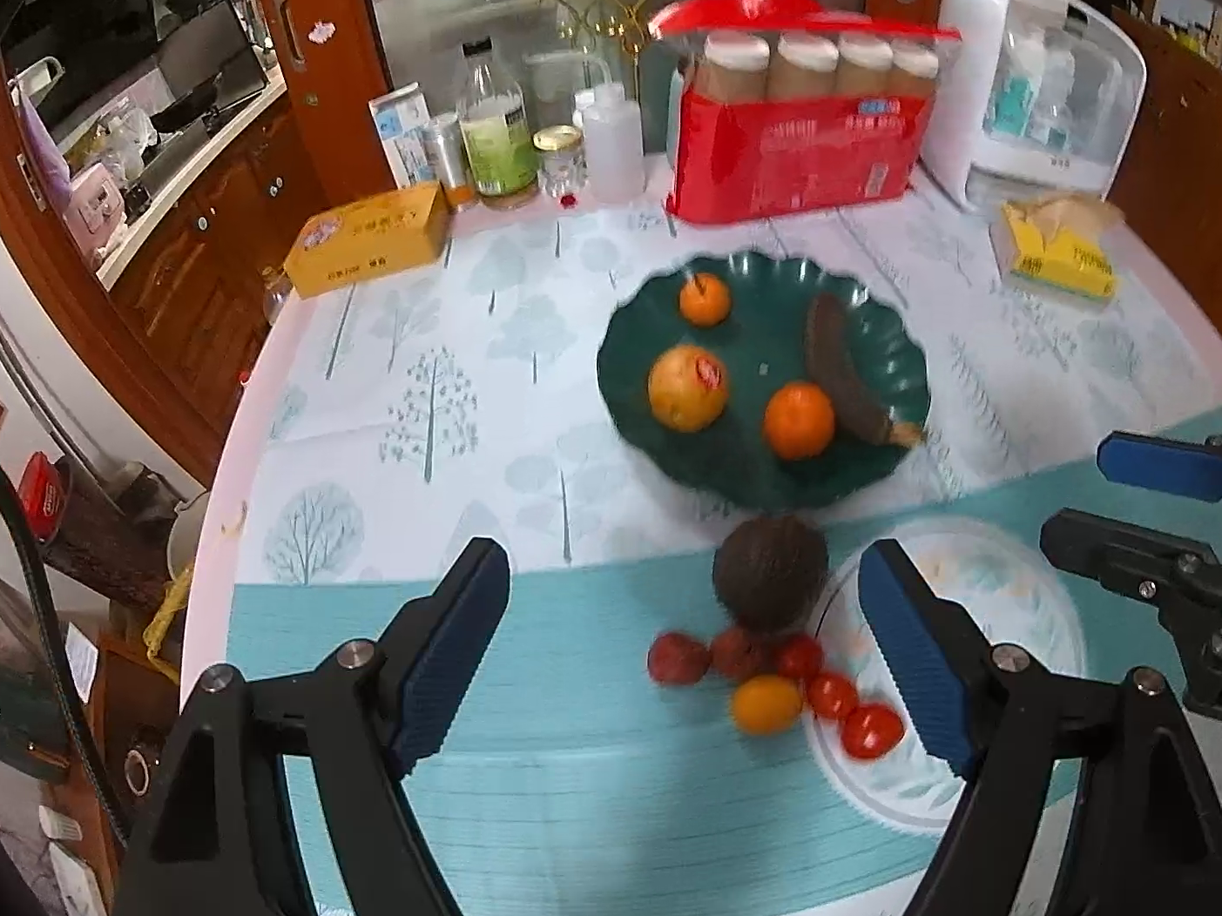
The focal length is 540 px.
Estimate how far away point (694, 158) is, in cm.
44.5
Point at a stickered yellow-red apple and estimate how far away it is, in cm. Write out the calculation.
Position in the image: (687, 387)
Endpoints: (688, 345), (688, 433)
Size in the image = 433 - 345 = 88 px
Real size ≈ 5.6 cm
Distance = focal length * real size / size in the image = 540 * 5.6 / 88 = 34.4 cm
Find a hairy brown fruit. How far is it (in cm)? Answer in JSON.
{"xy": [770, 572], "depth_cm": 25.4}
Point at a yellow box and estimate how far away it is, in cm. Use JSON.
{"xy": [372, 239], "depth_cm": 45.9}
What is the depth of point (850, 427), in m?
0.334
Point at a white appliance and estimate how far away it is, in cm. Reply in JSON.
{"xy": [1038, 87], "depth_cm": 46.2}
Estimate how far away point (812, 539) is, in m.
0.271
